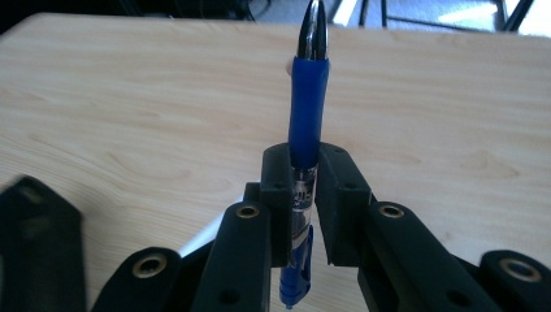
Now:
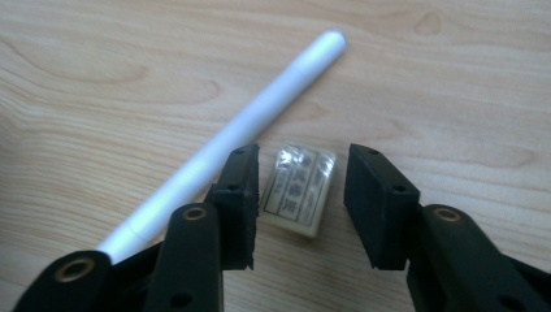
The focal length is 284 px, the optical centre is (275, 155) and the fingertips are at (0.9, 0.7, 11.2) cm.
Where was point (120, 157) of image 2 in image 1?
[171, 222]
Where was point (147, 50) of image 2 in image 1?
[190, 161]
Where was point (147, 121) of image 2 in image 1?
[187, 201]
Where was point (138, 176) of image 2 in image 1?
[181, 233]
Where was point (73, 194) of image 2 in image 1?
[144, 242]
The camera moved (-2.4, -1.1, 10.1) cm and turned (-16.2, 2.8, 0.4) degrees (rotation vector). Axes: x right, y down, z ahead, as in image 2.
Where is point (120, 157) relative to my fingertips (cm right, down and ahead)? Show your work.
Match in image 1: (171, 222)
Lens distortion: small
Corrected for the turn = (171, 222) rotated by (16.2, -2.8, -0.4) degrees = (158, 142)
Parallax in x = 158 - 120 = 38 px
Pixels from centre = 158 - 275 = -117 px
Depth = (focal length * move right - pixels from centre * move ahead) / parallax = (284 * (-2.4) - (-117) * 10.1) / 38 = (-681.6 - (-1181.7)) / 38 = 500.1 / 38 = 13.2 cm
Right of the camera = (x - centre x) * depth / focal length = (120 - 275) * 13.2 / 284 = -7.2 cm
Down from the camera = (y - centre y) * depth / focal length = (157 - 155) * 13.2 / 284 = 0.1 cm
Offset = (right, down, depth) - fingertips = (-7.2, 0.1, 13.2) - (0.9, 0.7, 11.2) = (-8.1, -0.6, 2.0) cm
Between the fingers? no
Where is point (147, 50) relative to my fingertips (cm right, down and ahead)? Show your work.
Match in image 1: (190, 161)
Lens distortion: small
Corrected for the turn = (190, 161) rotated by (16.2, -2.8, -0.4) degrees = (171, 79)
Parallax in y = 79 - 50 = 29 px
Pixels from centre = 79 - 155 = -76 px
Depth = (focal length * move down - pixels from centre * move ahead) / parallax = (284 * (-1.1) - (-76) * 10.1) / 29 = (-312.4 - (-767.6)) / 29 = 455.2 / 29 = 15.7 cm
Right of the camera = (x - centre x) * depth / focal length = (147 - 275) * 15.7 / 284 = -7.1 cm
Down from the camera = (y - centre y) * depth / focal length = (50 - 155) * 15.7 / 284 = -5.8 cm
Offset = (right, down, depth) - fingertips = (-7.1, -5.8, 15.7) - (0.9, 0.7, 11.2) = (-8.0, -6.5, 4.5) cm
Between the fingers? no
